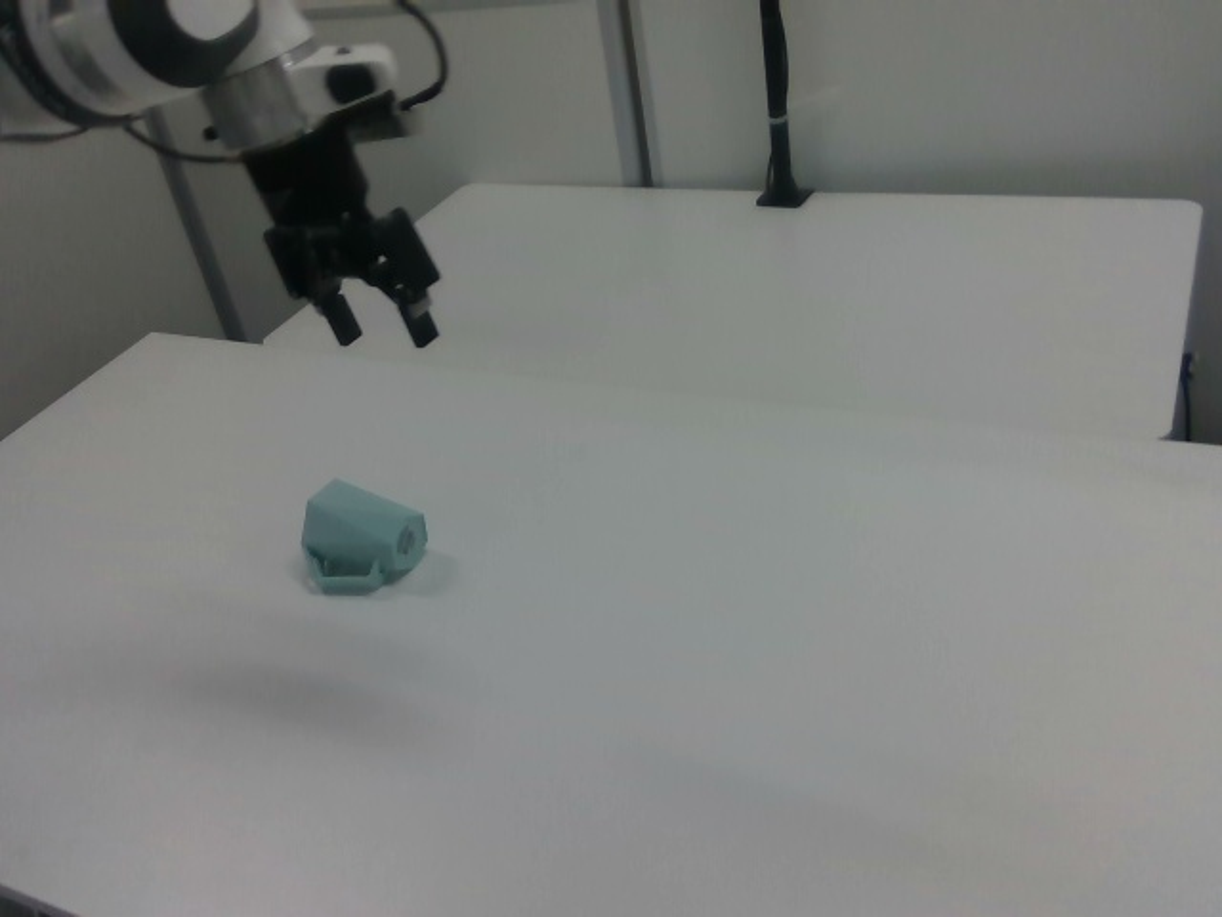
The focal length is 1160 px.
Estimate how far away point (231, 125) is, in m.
0.787
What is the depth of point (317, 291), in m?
0.901
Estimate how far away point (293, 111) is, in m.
0.783
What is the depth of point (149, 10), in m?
0.664
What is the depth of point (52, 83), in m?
0.697
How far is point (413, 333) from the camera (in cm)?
86.5
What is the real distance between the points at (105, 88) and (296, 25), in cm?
14.6
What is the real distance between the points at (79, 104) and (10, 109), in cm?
4.2
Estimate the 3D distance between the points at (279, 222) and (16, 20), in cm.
20.6
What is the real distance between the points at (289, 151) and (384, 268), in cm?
11.0
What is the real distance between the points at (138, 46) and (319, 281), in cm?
25.0
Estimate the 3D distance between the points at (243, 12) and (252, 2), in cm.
1.5
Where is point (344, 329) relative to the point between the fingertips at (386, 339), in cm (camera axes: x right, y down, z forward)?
-3.8, -1.0, 2.0
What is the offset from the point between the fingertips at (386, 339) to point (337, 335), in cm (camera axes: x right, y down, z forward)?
-4.3, -0.5, 1.7
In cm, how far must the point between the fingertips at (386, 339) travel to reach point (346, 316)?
4.7
